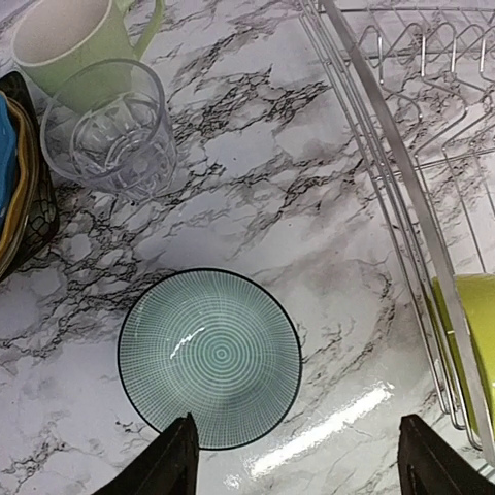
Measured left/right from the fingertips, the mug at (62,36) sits 17.9 cm left.
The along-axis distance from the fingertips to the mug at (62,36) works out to 17.7 cm.
